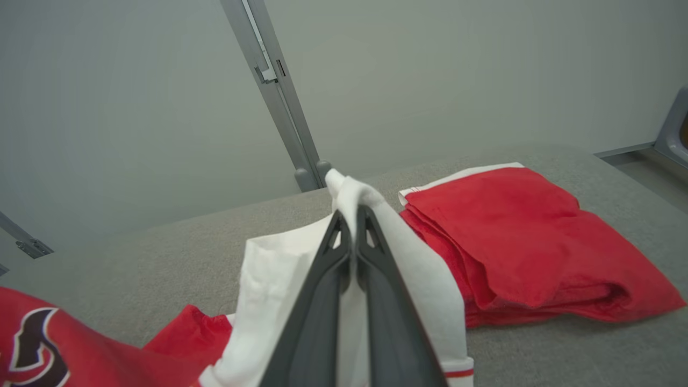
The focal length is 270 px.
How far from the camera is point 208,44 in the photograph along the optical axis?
20.01 inches

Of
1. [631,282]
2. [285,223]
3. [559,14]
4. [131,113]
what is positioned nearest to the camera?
[631,282]

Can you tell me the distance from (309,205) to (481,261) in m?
0.23

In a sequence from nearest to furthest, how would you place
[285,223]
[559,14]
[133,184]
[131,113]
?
1. [285,223]
2. [559,14]
3. [131,113]
4. [133,184]

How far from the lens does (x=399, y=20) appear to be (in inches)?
19.65

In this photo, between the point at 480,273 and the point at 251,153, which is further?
the point at 251,153

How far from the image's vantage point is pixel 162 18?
0.48 metres

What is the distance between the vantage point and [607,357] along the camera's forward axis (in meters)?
0.15

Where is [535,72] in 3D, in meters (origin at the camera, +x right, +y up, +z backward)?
(0.414, 0.257, -0.556)

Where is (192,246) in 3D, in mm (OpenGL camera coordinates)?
(-198, -72, -342)

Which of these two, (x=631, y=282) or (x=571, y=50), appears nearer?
(x=631, y=282)

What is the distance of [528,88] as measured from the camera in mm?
579

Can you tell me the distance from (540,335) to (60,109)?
913mm

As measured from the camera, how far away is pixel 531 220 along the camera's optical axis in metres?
0.21

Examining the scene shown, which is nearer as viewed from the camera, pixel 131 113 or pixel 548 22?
pixel 548 22

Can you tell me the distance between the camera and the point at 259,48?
52.1 centimetres

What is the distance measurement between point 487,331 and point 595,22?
66.8 centimetres

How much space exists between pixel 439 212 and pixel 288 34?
1.555ft

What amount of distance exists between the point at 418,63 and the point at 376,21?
11.9 cm

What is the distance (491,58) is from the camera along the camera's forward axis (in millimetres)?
541

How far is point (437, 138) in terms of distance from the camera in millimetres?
652

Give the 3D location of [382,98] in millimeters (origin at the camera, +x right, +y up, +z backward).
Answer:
(87, 208, -588)

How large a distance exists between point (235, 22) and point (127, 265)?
45.2 centimetres
